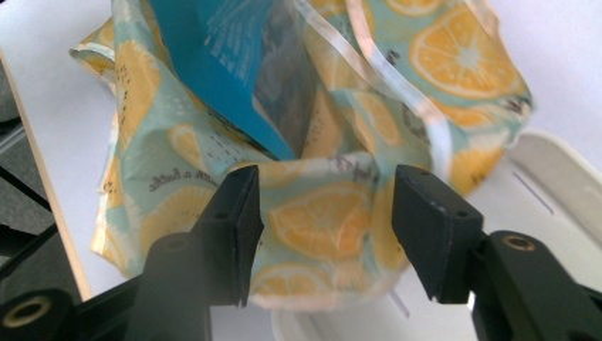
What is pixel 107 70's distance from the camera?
268 millimetres

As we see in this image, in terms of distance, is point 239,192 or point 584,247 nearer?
point 239,192

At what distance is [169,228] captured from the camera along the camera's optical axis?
0.325ft

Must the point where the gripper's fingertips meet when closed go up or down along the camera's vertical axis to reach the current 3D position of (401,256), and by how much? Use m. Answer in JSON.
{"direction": "down", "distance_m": 0.026}

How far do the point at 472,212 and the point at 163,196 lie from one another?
0.086m

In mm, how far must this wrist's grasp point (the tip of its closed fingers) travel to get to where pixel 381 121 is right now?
35

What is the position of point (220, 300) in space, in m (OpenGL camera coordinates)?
(-0.019, -0.031, -0.073)

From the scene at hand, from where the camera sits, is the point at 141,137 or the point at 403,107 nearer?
the point at 141,137

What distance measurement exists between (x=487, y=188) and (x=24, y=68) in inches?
18.46

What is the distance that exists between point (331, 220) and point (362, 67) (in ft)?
0.220

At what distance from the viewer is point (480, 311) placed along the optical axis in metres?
0.068

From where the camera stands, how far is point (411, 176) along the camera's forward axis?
90 millimetres

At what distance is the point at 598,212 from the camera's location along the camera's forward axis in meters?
0.187

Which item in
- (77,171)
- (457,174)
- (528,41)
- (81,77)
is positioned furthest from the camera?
(81,77)

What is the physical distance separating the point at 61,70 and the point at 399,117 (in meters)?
0.368

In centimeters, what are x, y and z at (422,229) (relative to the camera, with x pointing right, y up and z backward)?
(3.2, -1.6, -8.1)

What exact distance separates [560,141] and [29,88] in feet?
1.558

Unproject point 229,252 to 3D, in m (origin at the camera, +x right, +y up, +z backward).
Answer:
(-0.016, -0.019, -0.070)

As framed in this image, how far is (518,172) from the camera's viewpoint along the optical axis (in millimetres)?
216

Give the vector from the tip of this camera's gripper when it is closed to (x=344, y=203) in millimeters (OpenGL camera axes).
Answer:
(8, -6, -3)

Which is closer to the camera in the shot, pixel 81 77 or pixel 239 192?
pixel 239 192

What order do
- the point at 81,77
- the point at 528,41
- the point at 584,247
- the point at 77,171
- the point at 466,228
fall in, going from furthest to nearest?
the point at 81,77 → the point at 77,171 → the point at 528,41 → the point at 584,247 → the point at 466,228

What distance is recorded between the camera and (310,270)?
0.130 metres

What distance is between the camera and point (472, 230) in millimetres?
70

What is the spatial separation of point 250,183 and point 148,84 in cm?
4.1

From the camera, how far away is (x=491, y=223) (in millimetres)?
210

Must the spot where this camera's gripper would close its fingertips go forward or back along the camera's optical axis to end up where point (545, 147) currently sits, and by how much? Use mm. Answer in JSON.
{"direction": "forward", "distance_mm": 78}
